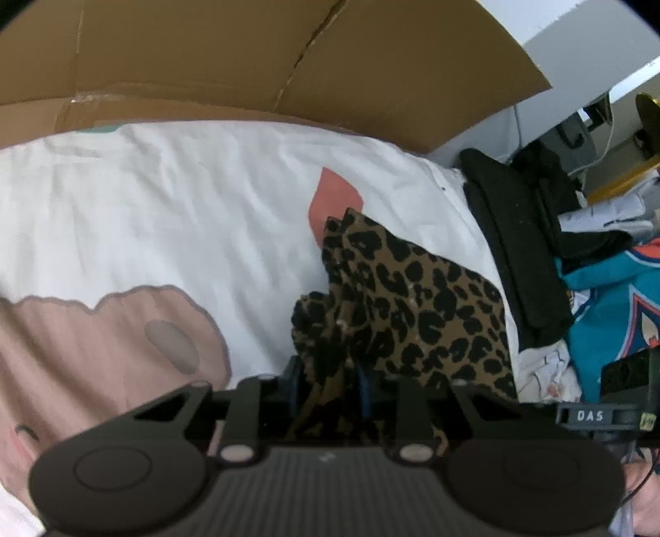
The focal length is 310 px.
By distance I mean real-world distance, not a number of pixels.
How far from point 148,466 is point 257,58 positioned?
0.938 ft

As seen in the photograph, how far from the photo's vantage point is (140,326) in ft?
0.461

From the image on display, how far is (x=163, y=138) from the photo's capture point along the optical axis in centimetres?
18.7

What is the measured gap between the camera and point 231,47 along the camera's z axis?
0.189 metres

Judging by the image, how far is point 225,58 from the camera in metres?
0.198

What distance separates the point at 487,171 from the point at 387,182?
0.687ft

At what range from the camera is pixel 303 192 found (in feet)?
0.775

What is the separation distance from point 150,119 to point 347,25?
186mm

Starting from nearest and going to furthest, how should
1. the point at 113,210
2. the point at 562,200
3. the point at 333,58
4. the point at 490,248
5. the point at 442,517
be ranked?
1. the point at 442,517
2. the point at 113,210
3. the point at 333,58
4. the point at 490,248
5. the point at 562,200

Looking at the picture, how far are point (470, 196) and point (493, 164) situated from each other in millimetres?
119

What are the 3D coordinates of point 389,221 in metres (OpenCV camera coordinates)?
(0.053, -0.057, 0.273)

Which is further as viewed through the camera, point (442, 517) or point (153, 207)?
point (153, 207)

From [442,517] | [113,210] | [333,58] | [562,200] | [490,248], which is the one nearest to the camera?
[442,517]

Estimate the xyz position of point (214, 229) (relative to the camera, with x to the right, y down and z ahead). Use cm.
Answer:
(-7.6, -3.5, 18.7)

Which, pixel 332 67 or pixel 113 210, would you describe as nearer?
pixel 113 210

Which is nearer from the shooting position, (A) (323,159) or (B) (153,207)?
(B) (153,207)

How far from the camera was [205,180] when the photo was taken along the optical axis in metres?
0.195

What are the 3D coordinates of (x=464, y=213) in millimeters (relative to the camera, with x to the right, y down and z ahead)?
(164, -86, 343)

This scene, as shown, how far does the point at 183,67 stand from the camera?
191mm

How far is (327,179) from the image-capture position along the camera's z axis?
25.2cm

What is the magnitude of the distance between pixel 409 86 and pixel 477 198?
0.173 m

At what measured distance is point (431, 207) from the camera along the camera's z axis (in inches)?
12.24

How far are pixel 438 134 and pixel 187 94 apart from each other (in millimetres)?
301
